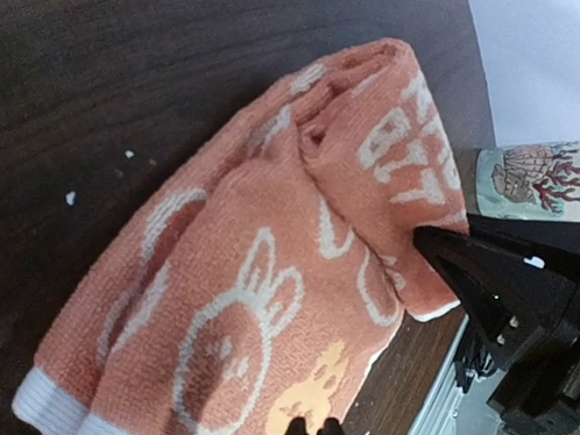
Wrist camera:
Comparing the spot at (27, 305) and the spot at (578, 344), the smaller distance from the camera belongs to the spot at (27, 305).
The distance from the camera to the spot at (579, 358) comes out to four inches.
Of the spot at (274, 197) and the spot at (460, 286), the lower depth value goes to the spot at (274, 197).
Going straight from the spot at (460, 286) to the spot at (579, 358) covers three inches.
